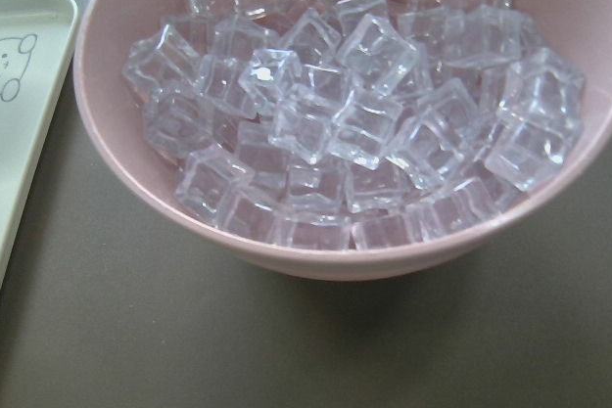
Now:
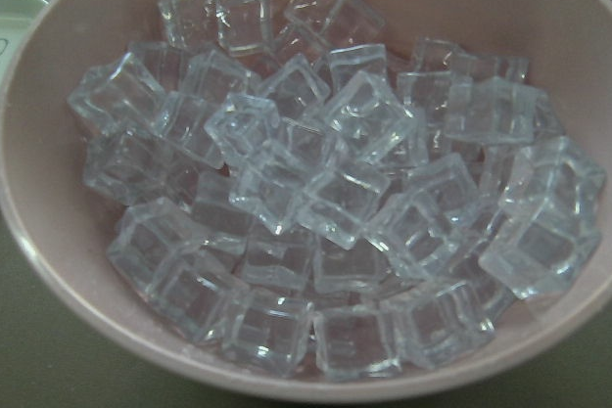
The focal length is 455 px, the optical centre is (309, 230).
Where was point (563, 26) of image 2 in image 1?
out of view
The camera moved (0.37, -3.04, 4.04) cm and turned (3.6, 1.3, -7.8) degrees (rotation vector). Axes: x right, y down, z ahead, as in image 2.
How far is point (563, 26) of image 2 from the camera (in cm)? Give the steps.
In image 1: out of view, so can't triangulate
Estimated depth ~ 16.9 cm
